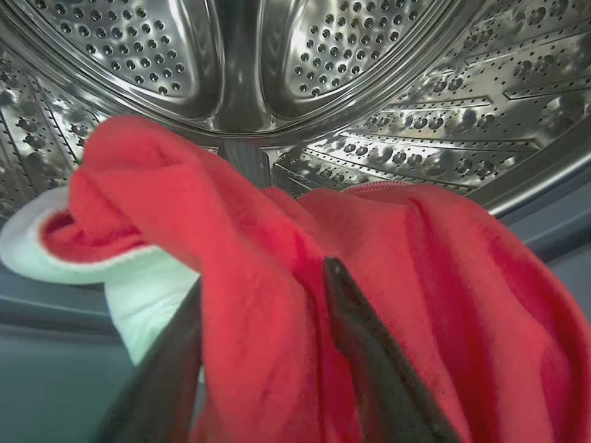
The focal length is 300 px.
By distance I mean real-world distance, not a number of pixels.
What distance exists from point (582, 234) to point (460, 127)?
0.201m

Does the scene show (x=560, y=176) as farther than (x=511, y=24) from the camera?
No

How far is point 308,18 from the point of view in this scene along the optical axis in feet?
1.069

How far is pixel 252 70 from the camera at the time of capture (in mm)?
354

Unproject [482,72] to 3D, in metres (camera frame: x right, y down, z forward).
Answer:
(0.172, -0.137, 0.279)

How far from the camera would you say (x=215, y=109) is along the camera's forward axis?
0.380m

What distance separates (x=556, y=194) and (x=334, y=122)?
0.952 ft

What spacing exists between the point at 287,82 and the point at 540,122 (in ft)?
0.842

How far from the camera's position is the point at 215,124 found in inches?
15.26

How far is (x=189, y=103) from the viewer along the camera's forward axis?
36.7 centimetres

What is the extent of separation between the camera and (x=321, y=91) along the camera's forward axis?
1.230 ft

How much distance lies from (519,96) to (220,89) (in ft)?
1.005

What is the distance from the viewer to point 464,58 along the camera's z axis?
29.8cm

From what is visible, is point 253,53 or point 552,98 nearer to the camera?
point 552,98

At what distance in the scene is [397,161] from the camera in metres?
0.309

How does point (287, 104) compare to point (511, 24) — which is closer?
point (511, 24)

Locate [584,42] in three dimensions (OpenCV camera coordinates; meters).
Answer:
(0.209, -0.130, 0.213)
